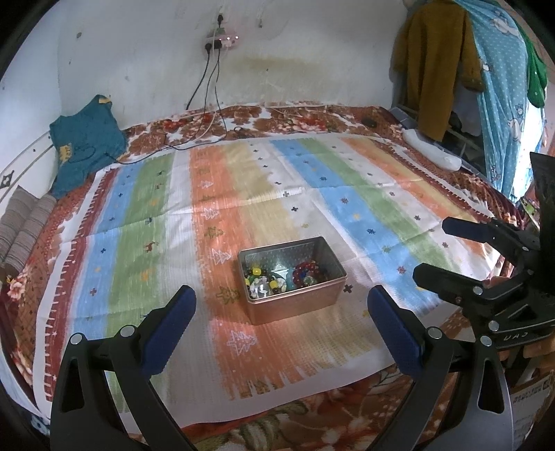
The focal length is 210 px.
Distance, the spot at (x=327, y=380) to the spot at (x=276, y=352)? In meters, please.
0.080 m
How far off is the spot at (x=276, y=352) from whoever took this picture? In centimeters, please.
24.8 cm
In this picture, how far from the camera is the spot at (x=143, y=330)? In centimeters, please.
6.7 cm
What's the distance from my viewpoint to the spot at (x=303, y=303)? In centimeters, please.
28.1 cm
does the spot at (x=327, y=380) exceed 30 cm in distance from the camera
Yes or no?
no
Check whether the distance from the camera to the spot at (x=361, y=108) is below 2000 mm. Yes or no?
yes
